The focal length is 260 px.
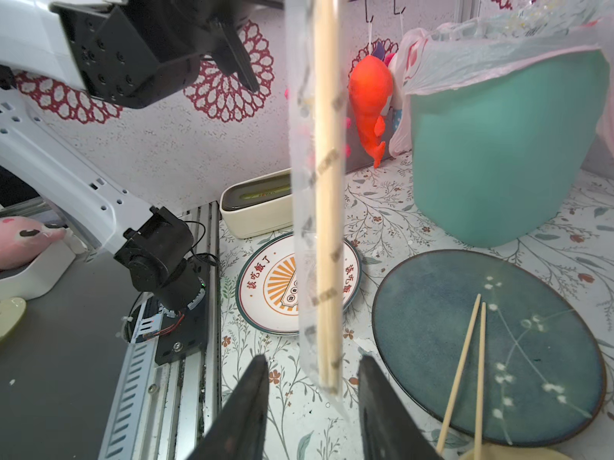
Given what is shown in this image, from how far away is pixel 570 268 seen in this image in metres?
0.336

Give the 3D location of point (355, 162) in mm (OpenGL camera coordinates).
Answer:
(129, 166, -671)

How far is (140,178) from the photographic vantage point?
62.2 centimetres

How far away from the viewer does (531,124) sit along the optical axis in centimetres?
26.6

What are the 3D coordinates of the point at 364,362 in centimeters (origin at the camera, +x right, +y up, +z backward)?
(2.0, -4.3, -9.0)

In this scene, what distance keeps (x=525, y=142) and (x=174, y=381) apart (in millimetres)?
503

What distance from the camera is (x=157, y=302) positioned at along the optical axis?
45.9 centimetres

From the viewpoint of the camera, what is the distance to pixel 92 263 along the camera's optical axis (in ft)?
1.961

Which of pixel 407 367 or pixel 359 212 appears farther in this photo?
pixel 359 212

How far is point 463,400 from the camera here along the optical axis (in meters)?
0.245

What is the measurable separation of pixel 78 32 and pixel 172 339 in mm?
342

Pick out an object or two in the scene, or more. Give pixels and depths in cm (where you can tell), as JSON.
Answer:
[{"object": "blue plate", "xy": [445, 311], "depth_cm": 32.1}, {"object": "disposable chopsticks", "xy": [326, 191]}]

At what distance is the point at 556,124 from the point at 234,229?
49.3 cm

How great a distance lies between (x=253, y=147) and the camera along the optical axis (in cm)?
65.7

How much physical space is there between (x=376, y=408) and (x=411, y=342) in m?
0.262

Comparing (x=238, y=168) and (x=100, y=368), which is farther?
(x=238, y=168)

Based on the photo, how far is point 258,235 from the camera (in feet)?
1.764
